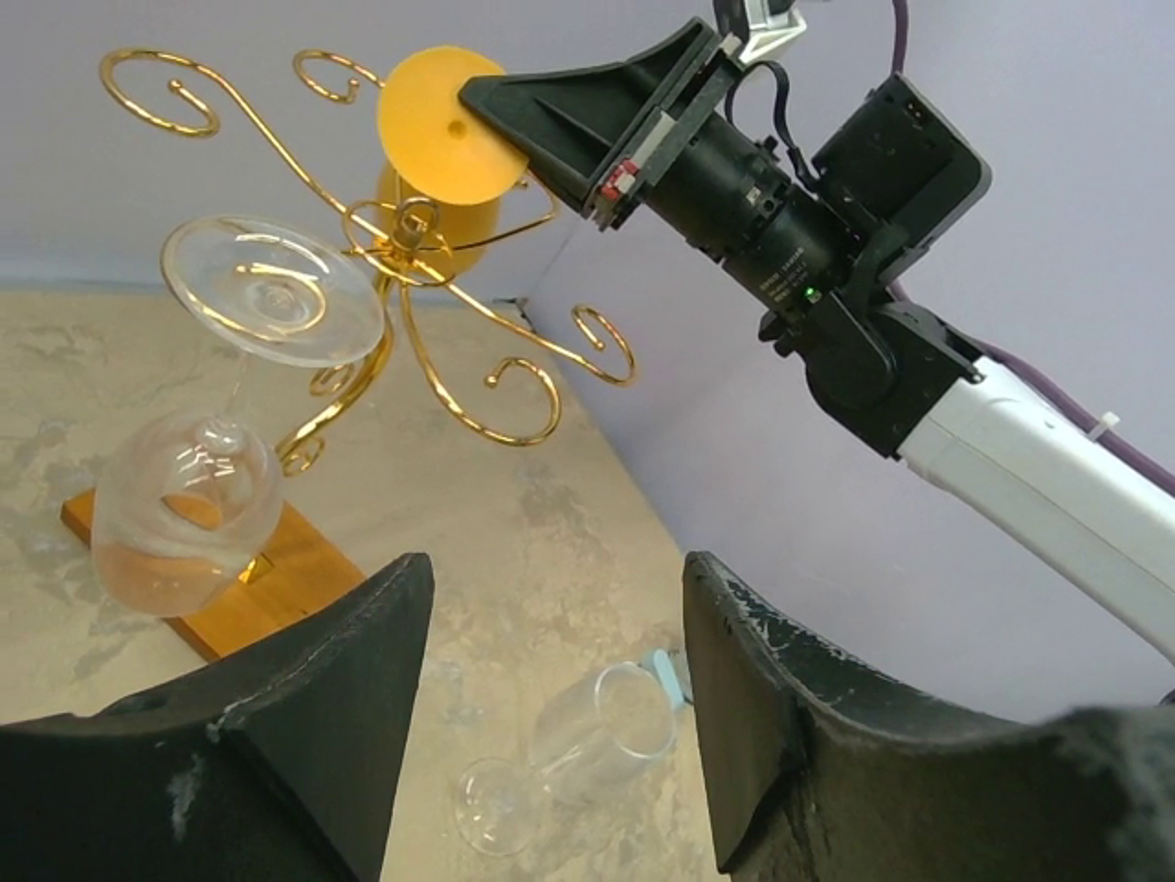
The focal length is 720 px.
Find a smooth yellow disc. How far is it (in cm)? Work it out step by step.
Pixel: (437, 146)
Opposite edges: (427, 49), (467, 204)
Size in the image = √((467 − 427)² + (204 − 49)²) = 160 px
Physical size ≈ 7.5 cm
Depth = focal length × physical size ÷ size in the image = 720 × 7.5 ÷ 160 = 33.8 cm
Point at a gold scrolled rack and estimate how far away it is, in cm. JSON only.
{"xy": [401, 252], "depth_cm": 32.3}
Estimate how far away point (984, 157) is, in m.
0.635
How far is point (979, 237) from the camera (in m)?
0.647
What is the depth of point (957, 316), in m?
0.669
